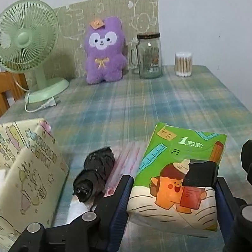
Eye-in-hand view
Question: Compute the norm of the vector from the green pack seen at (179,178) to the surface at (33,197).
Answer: 16.9 cm.

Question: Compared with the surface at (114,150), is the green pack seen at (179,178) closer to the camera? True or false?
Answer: True.

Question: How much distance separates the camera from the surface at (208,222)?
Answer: 8.5 cm.

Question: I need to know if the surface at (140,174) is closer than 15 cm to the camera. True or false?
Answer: True.

